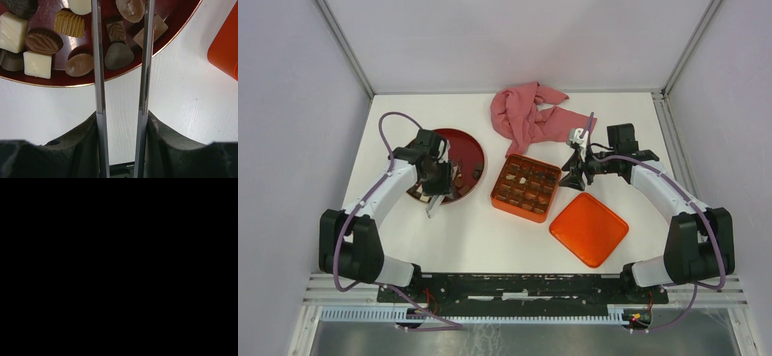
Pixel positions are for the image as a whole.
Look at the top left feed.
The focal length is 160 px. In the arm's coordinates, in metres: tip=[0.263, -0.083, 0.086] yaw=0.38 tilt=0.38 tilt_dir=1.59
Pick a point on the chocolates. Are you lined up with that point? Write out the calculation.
Chocolates: at (44, 41)
Spot straight below the gripper: (114, 74)
Error right in the picture ~ -0.073 m
Error up in the picture ~ 0.053 m
Picture right, in the arm's axes = (cos(yaw), sin(yaw)) = (cos(0.38), sin(0.38)) = (0.929, 0.371)
Picture up, in the arm's axes = (-sin(yaw), cos(yaw)) = (-0.371, 0.929)
Move = error right * picture right + error up * picture up = -0.073 * (0.929, 0.371) + 0.053 * (-0.371, 0.929) = (-0.087, 0.022) m
Target = tip + move = (0.263, -0.083) + (-0.087, 0.022) = (0.176, -0.061) m
Distance to move = sqrt((-0.087)**2 + 0.022**2) = 0.090 m
Lined up (within 0.02 m)? 0.090 >= 0.02, so no
